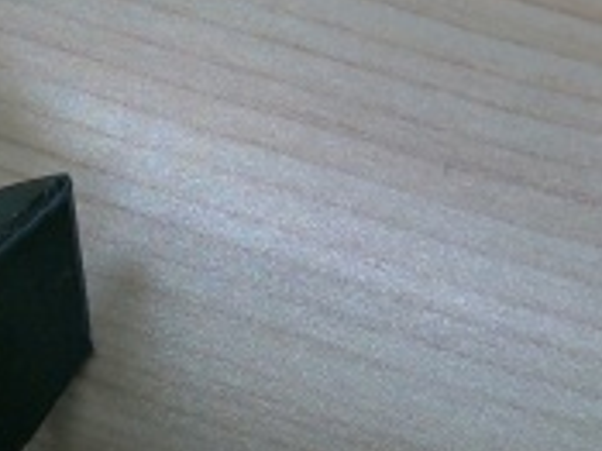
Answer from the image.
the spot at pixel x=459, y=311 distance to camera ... 3.9 in
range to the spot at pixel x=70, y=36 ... 4.6 in
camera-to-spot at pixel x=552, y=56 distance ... 4.2 in
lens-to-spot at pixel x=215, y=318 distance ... 4.0 in
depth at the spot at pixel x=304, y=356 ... 3.9 in
